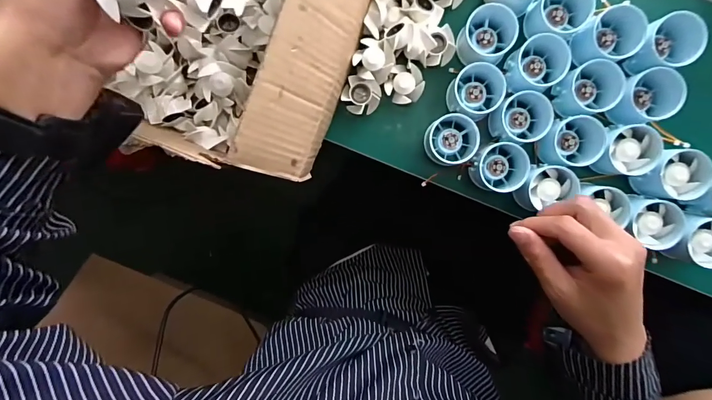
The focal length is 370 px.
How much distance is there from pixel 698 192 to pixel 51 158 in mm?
564

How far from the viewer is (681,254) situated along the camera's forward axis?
377 millimetres

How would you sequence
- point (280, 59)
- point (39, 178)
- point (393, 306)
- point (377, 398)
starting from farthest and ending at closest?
1. point (393, 306)
2. point (377, 398)
3. point (280, 59)
4. point (39, 178)

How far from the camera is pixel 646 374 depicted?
0.319m

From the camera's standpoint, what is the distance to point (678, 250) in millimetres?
379

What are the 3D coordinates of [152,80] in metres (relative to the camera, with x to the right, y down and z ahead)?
(-0.209, -0.124, 0.395)

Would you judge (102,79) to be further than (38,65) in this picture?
Yes

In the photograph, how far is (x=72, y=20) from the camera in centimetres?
22.3

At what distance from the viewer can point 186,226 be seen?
4.113ft

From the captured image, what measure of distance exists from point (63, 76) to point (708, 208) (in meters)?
0.573

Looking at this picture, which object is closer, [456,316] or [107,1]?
[107,1]

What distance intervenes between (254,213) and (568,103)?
1.150 m

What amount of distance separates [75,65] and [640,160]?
1.607ft

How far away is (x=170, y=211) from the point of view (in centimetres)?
121.5

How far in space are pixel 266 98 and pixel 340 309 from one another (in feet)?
1.090

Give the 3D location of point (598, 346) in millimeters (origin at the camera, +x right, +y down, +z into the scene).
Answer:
(209, 125, 306)

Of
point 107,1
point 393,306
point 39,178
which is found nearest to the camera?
point 107,1

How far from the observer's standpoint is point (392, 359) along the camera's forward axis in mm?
487

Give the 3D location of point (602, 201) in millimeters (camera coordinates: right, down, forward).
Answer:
(265, 1, 383)

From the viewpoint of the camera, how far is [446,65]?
41.6cm

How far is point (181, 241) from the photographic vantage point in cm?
125.1

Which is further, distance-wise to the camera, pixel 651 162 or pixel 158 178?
pixel 158 178

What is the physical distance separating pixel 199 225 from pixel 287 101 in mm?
1053
